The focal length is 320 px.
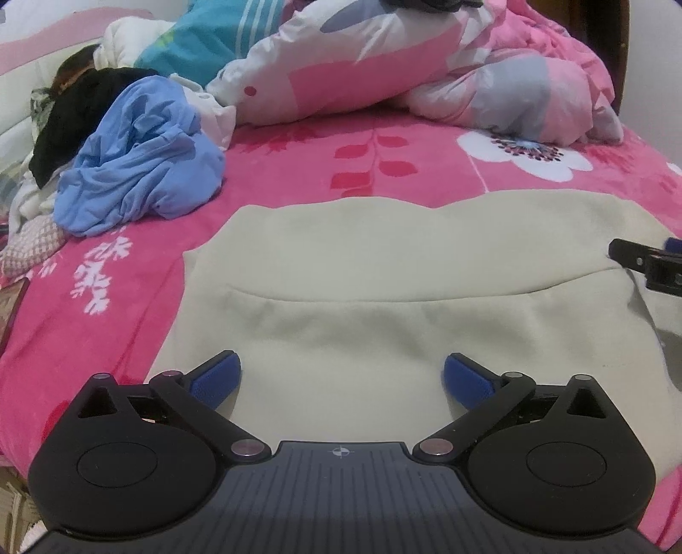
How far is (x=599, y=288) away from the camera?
122 mm

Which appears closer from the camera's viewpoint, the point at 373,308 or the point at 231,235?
the point at 373,308

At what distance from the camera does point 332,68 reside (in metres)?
0.390

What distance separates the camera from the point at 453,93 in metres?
0.427

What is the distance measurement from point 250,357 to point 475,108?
486 millimetres

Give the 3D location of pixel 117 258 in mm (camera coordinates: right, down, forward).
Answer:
(-231, -22, 269)

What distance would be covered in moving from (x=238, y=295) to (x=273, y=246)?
4.4 cm

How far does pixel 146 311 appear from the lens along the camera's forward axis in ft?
0.689

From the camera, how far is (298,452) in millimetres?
61

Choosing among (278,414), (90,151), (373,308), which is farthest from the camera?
(90,151)

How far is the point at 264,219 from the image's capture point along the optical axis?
0.232 metres

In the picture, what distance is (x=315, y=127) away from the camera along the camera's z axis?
19.24 inches

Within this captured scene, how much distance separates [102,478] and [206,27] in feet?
2.201

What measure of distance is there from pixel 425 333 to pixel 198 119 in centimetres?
36.4

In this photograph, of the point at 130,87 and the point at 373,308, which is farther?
the point at 130,87

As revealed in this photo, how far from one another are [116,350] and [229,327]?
0.106m

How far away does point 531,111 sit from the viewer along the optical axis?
1.275 ft

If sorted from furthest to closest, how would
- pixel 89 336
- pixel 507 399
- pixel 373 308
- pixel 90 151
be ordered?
pixel 90 151 > pixel 89 336 > pixel 373 308 > pixel 507 399

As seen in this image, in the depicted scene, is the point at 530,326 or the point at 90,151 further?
the point at 90,151

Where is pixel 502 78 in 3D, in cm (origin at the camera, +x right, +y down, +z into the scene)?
(25.6, -32.2, 38.8)

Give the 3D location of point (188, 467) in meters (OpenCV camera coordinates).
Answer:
(-0.032, 0.038, 0.052)

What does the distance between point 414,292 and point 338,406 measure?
0.226 feet

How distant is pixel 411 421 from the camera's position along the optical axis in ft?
0.402
